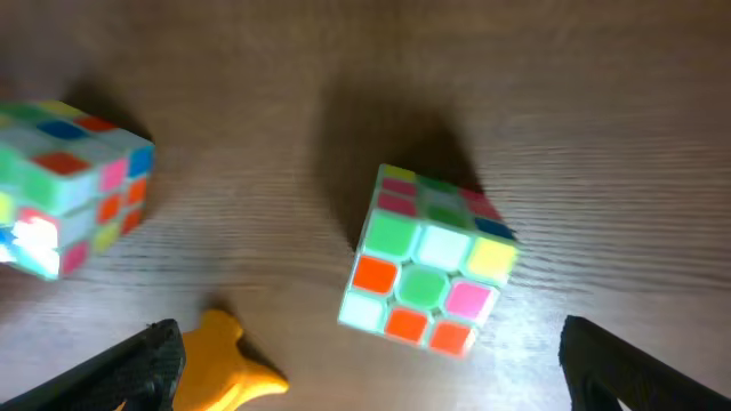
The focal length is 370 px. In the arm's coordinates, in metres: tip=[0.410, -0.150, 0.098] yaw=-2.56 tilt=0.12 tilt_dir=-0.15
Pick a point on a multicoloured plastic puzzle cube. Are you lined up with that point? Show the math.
Multicoloured plastic puzzle cube: pixel (438, 250)
Where the gripper would land: (373, 254)
Error right in the image: about 0.023 m
Error up in the image: about 0.003 m
Image right, in the arm's axes = (cos(yaw), sin(yaw)) = (cos(-2.56), sin(-2.56)) = (-0.836, -0.549)
Image up, in the arm's axes = (-sin(yaw), cos(yaw)) = (0.549, -0.836)
Move = error right * image right + error up * image up = 0.023 * (-0.836, -0.549) + 0.003 * (0.549, -0.836) = (-0.018, -0.015) m
Target = tip + move = (0.410, -0.150) + (-0.018, -0.015) = (0.392, -0.165) m
Distance to move = sqrt((-0.018)^2 + (-0.015)^2) = 0.023 m
Lined up (within 0.02 m)? 0.023 >= 0.02, so no
